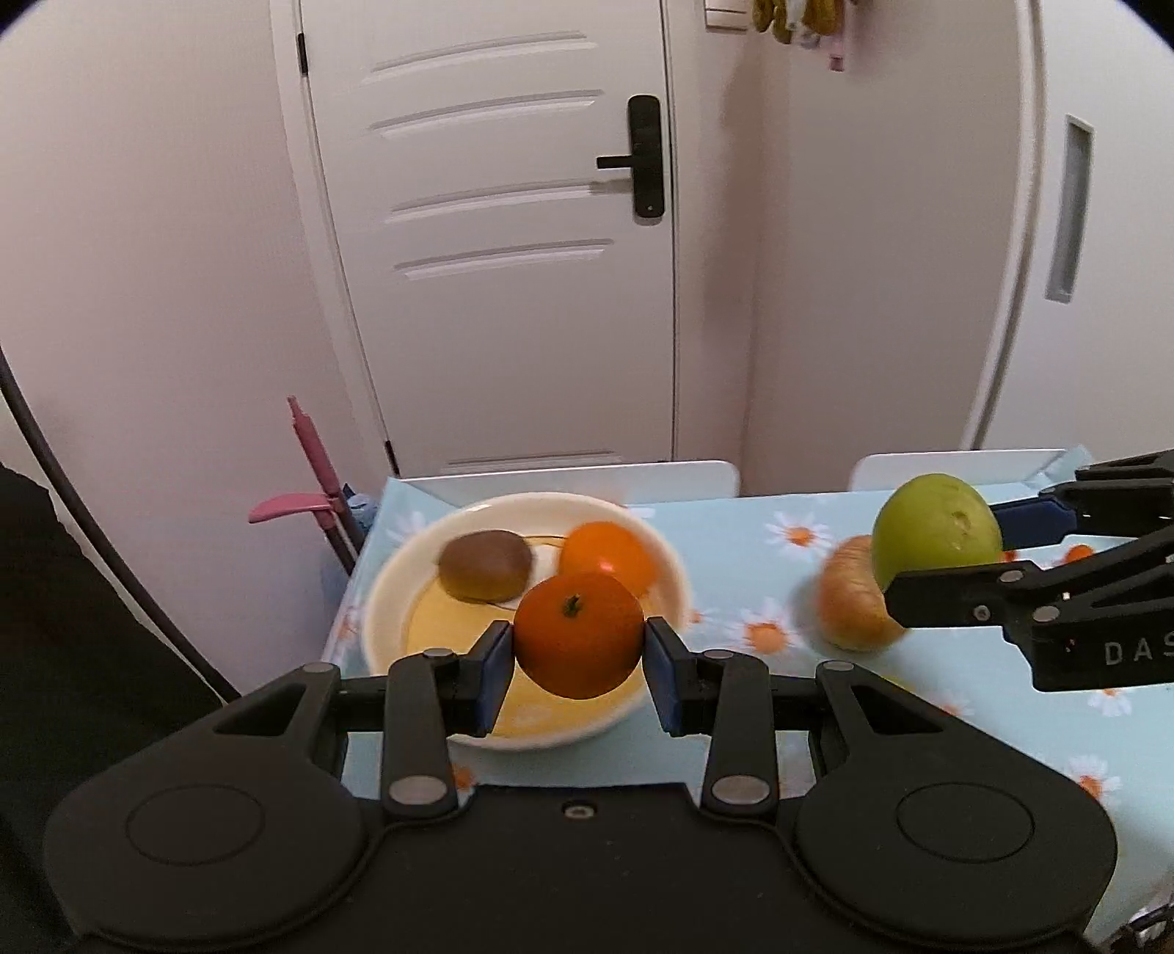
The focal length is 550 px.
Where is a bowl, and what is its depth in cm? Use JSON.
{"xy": [382, 599], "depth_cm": 33.4}
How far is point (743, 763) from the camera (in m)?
0.065
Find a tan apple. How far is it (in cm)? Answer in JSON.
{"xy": [851, 605], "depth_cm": 28.0}
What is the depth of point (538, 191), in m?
1.013
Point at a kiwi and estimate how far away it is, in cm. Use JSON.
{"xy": [485, 563], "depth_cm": 34.5}
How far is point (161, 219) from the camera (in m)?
0.558
